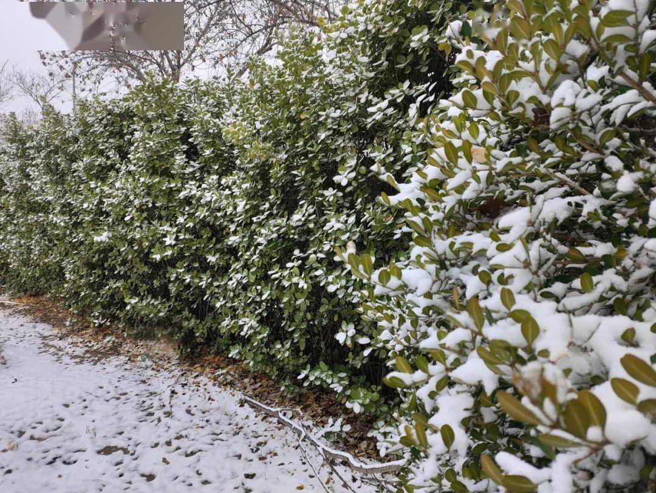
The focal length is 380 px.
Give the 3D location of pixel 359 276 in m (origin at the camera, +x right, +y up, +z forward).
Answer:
(0.11, -0.10, 1.30)

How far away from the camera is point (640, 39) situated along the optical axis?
861 millimetres

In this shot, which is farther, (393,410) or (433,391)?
(393,410)

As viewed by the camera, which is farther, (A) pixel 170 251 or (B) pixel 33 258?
(B) pixel 33 258

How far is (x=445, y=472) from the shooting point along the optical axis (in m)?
1.07

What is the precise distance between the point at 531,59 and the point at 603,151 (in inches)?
14.3

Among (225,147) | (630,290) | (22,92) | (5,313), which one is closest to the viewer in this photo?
(630,290)

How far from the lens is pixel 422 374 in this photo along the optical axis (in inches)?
42.3

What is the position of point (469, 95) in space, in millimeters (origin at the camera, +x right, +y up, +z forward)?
(414, 441, 1128)

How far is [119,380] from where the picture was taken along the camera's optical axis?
4387 millimetres

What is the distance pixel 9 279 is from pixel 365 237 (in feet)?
33.9

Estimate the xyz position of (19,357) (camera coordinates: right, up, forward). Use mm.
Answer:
(-4112, -1472, 5125)

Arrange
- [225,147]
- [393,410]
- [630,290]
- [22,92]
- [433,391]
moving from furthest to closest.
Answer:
[22,92] > [225,147] > [393,410] > [433,391] > [630,290]

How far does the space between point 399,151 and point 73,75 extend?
1080 centimetres

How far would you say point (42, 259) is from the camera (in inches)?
295

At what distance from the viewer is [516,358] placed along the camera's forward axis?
78cm

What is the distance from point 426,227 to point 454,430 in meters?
0.59

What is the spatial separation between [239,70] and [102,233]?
213 inches

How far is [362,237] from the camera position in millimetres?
2717

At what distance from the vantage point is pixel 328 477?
263 centimetres

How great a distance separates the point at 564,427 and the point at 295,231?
2621 mm

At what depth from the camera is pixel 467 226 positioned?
3.99ft

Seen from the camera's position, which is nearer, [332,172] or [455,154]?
[455,154]
